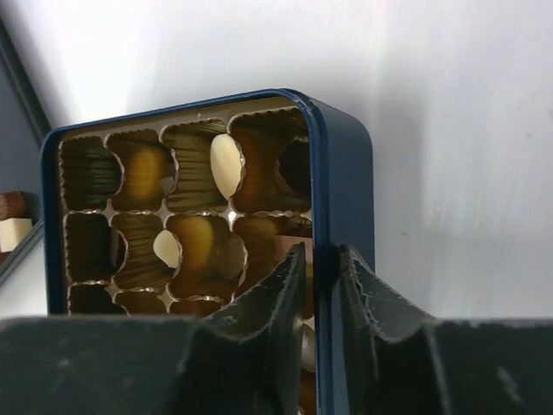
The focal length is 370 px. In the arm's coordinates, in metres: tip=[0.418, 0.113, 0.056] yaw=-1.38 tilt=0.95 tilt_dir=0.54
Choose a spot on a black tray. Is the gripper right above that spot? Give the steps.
Black tray: at (5, 124)
Where the gripper would land: (361, 240)
Offset right in the image ≈ -0.346 m
Offset up in the image ≈ 0.091 m
Image right, in the arm's axes = (cos(yaw), sin(yaw)) = (cos(-1.38), sin(-1.38)) = (0.190, -0.982)
Image up, in the arm's axes = (-sin(yaw), cos(yaw)) = (0.982, 0.190)
Move = offset right * image right + offset up * image up = -0.346 * (0.190, -0.982) + 0.091 * (0.982, 0.190) = (0.024, 0.357) m
New position = tip + move = (0.418, 0.113) + (0.024, 0.357) = (0.442, 0.470) m
Length of the move = sqrt(0.024^2 + 0.357^2) = 0.358 m
Lined up (within 0.02 m)? 0.358 >= 0.02, so no
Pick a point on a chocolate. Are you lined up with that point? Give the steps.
Chocolate: at (8, 203)
Where the gripper would land: (361, 240)
Offset right in the image ≈ -0.320 m
Offset up in the image ≈ 0.019 m
Image right, in the arm's axes = (cos(yaw), sin(yaw)) = (cos(-1.38), sin(-1.38)) = (0.190, -0.982)
Image up, in the arm's axes = (-sin(yaw), cos(yaw)) = (0.982, 0.190)
Move = offset right * image right + offset up * image up = -0.320 * (0.190, -0.982) + 0.019 * (0.982, 0.190) = (-0.042, 0.318) m
New position = tip + move = (0.418, 0.113) + (-0.042, 0.318) = (0.376, 0.431) m
Length of the move = sqrt((-0.042)^2 + 0.318^2) = 0.321 m
Lined up (within 0.02 m)? 0.321 >= 0.02, so no
